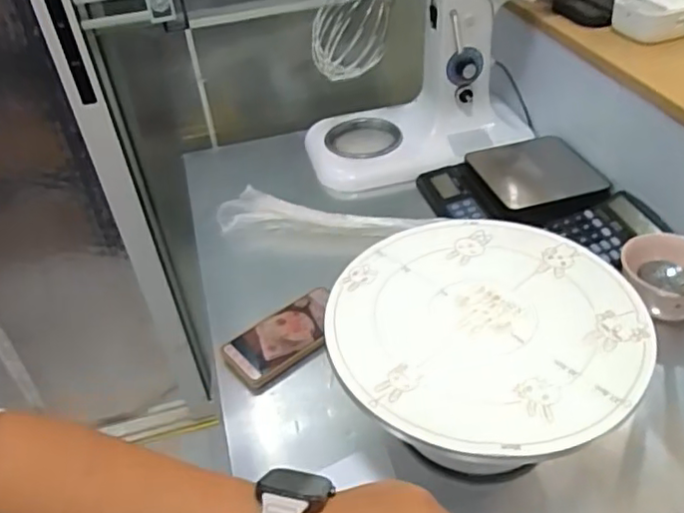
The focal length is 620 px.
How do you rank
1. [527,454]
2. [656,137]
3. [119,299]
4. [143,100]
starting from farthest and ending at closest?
[143,100] → [119,299] → [656,137] → [527,454]

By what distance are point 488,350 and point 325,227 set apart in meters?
0.420

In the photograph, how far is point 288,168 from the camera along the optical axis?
3.648ft

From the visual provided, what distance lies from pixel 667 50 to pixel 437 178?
0.372m

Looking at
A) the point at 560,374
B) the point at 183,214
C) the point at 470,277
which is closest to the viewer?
the point at 560,374

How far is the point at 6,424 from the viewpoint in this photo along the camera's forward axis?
0.372 meters

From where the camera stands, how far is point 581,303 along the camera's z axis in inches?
22.84

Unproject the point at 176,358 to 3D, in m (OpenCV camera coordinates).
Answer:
(-0.419, 0.260, 1.575)

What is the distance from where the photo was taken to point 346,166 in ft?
3.408

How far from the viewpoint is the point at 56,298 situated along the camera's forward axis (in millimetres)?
1530

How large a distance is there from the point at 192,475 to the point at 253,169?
82.7 cm

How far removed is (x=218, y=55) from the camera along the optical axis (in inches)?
62.40

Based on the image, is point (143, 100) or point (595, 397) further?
point (143, 100)

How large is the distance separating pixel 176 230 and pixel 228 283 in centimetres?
131.5

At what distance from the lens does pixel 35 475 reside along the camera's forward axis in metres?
0.343

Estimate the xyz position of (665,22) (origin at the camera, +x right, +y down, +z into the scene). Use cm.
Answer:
(45.7, -33.0, 87.5)

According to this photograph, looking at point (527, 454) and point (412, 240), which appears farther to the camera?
point (412, 240)

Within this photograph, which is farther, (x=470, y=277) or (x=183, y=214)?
(x=183, y=214)

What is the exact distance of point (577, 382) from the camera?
511 mm

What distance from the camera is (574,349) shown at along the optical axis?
1.762ft

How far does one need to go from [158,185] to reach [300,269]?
134.3 centimetres

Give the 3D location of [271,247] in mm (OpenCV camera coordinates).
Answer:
(-109, -15, 957)

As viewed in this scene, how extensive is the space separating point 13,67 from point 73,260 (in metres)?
0.461
